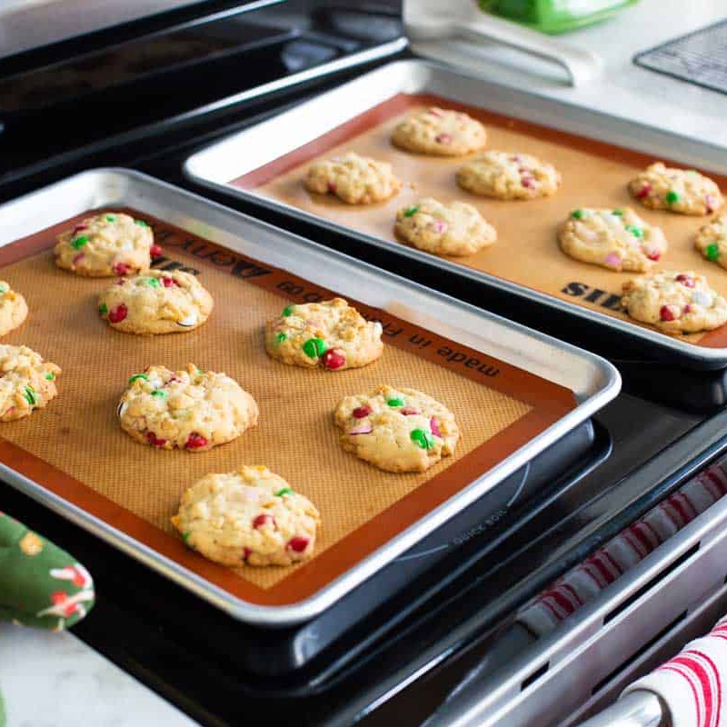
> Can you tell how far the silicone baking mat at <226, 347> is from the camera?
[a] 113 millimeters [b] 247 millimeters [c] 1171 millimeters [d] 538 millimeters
c
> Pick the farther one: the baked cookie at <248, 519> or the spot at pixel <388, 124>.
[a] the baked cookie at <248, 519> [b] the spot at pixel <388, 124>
b
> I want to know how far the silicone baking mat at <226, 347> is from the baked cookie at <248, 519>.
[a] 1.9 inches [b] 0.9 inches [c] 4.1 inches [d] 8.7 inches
d
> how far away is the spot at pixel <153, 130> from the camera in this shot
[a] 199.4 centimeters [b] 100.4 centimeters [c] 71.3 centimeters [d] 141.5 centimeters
d
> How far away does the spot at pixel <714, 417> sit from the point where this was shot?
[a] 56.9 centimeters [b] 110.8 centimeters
b
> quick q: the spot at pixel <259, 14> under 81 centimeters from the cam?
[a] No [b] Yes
a
